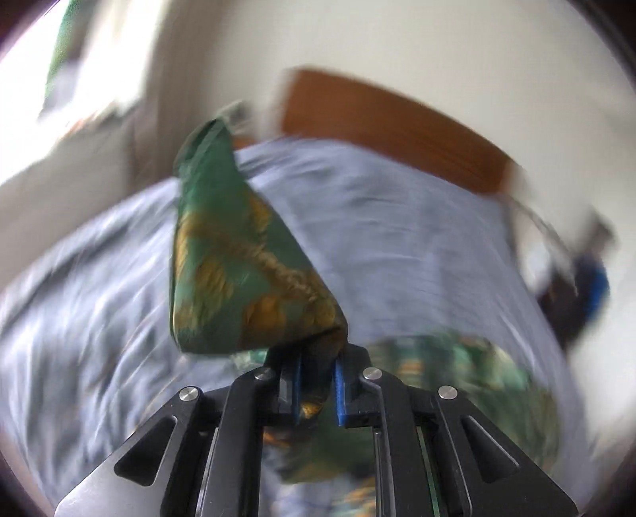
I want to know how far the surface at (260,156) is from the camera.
1.016 m.

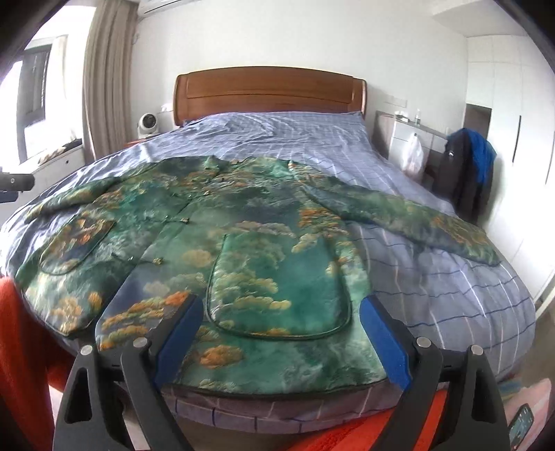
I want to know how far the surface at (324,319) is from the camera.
0.183 m.

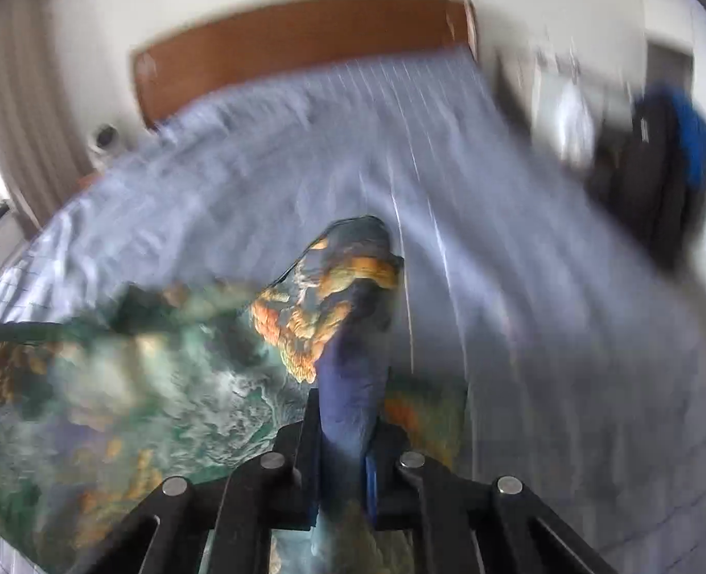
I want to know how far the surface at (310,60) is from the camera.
1.164 m.

